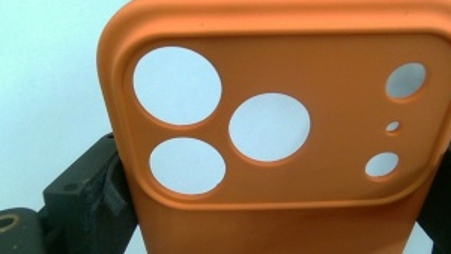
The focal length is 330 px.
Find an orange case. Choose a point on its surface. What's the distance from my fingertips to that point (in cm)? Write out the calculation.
Where the fingertips would meet: at (266, 161), depth ≈ 11.4 cm
Orange case: at (277, 247), depth ≈ 9.0 cm
Forward = object depth - fingertip depth = 9.0 - 11.4 = -2.4 cm
Right of the fingertips ≈ 0.1 cm
Down from the fingertips ≈ 2.2 cm
Straight-line distance = √(forward² + right² + down²) = √((-2.4)² + 0.1² + 2.2²) = 3.3 cm
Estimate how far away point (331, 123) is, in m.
0.071
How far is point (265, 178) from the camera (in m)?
0.078
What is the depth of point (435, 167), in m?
0.078
